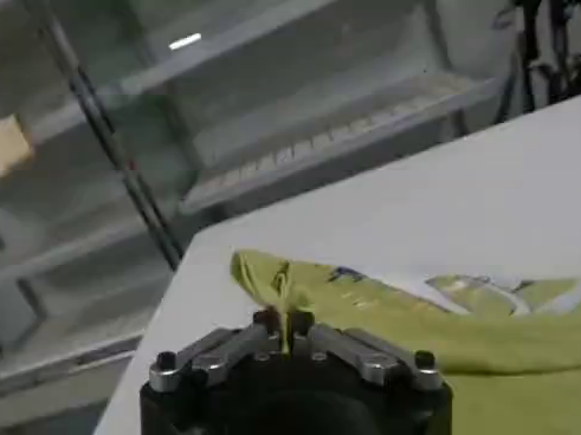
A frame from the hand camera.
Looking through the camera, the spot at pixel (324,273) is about 38.8 cm away.
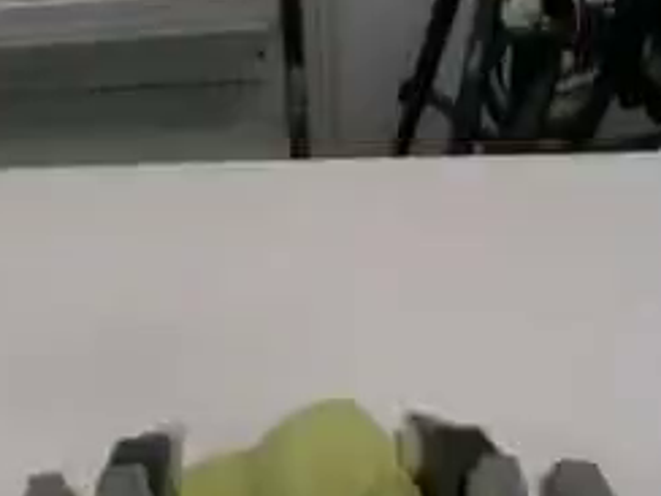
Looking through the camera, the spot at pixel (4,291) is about 29.2 cm away.
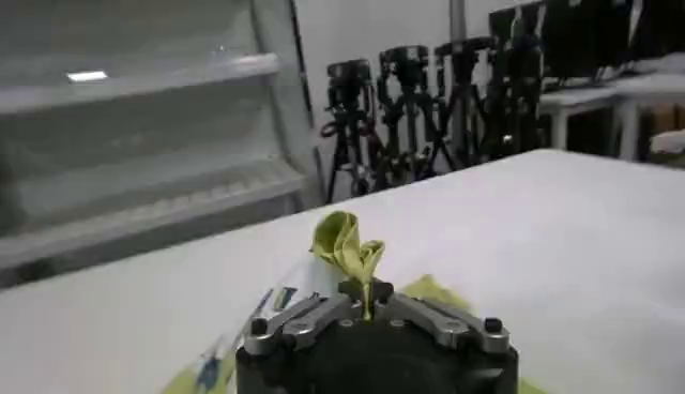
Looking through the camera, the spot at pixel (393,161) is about 137.6 cm away.
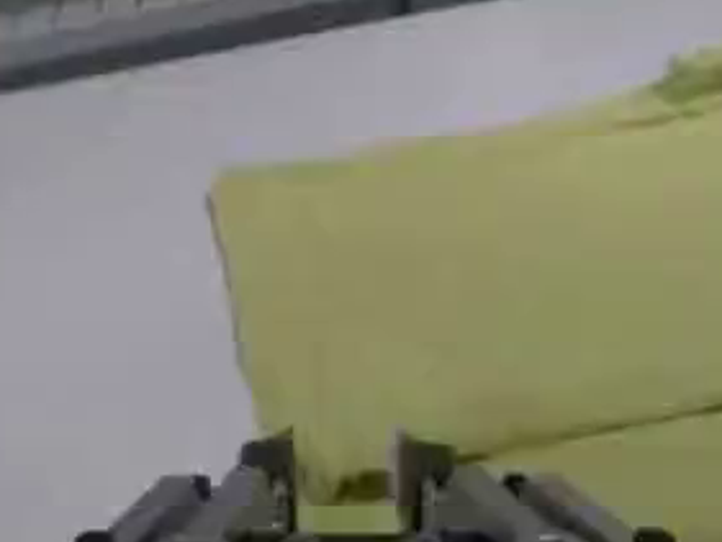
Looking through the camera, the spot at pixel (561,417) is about 28.7 cm away.
